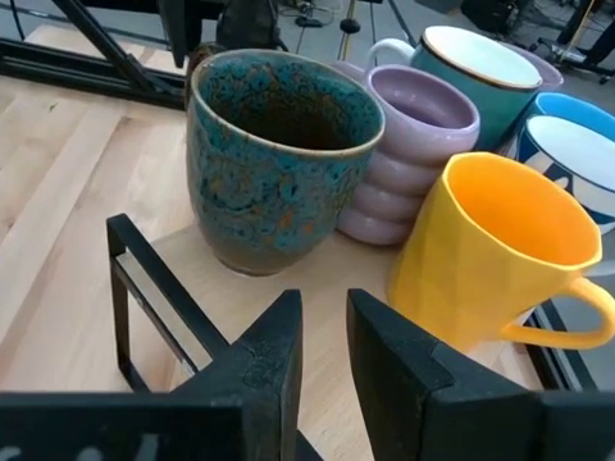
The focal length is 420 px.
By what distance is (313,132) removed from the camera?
0.243 meters

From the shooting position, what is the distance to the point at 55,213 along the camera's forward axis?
43.0 centimetres

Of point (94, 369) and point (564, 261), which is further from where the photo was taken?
point (94, 369)

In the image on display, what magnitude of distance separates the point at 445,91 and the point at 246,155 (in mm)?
172

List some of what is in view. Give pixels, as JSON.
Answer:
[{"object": "orange ceramic mug", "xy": [511, 250]}]

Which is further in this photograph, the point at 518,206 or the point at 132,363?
the point at 132,363

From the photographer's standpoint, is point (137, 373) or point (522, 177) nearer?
point (522, 177)

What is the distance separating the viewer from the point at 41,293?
364 mm

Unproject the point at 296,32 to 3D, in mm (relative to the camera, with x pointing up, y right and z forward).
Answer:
(1473, -85, 3080)

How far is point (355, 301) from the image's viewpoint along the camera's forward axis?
9.7cm

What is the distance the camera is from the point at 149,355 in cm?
35.4

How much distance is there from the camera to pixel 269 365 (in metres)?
0.065

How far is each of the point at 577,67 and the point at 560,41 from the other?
0.947 feet

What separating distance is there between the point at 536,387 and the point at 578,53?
426.9 centimetres

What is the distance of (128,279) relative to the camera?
23.6 cm

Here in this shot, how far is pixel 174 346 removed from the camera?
0.716ft

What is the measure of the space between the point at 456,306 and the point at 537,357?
0.294 meters

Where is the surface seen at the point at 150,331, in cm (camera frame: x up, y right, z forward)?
(-9.1, -14.3, 36.9)
